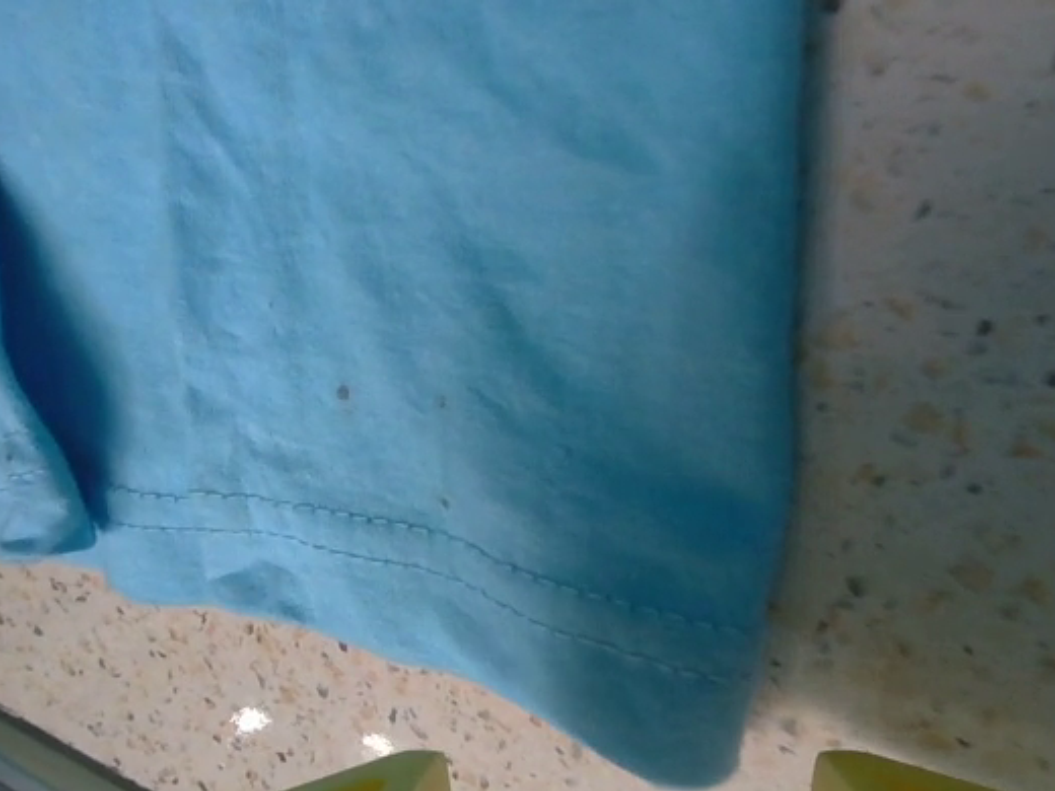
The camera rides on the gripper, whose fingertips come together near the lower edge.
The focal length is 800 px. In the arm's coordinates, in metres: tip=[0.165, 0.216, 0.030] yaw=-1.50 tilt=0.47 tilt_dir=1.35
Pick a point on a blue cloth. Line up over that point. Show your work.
Blue cloth: at (378, 309)
Spot straight below the gripper: (682, 714)
Offset right in the image: about -0.045 m
Offset up in the image: about 0.052 m
Image right, in the arm's axes = (cos(yaw), sin(yaw)) = (cos(-1.50), sin(-1.50)) = (0.071, -0.997)
Image up, in the arm's axes = (-sin(yaw), cos(yaw)) = (0.997, 0.071)
Move = offset right * image right + offset up * image up = -0.045 * (0.071, -0.997) + 0.052 * (0.997, 0.071) = (0.049, 0.049) m
New position = tip + move = (0.165, 0.216) + (0.049, 0.049) = (0.214, 0.265) m
Distance to move = sqrt(0.049^2 + 0.049^2) = 0.069 m
Already lined up (within 0.02 m)? 0.069 >= 0.02, so no
